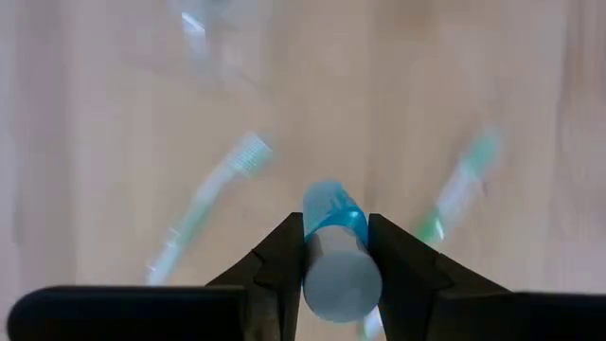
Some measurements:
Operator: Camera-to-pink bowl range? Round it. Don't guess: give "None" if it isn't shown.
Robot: None
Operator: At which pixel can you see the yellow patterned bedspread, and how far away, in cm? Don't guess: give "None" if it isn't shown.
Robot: None
Operator: Which of these two is further from the camera: the blue tube, point (432,204)? Don't guess: give "None" if it isn't shown.
Robot: Point (432,204) is the farther one.
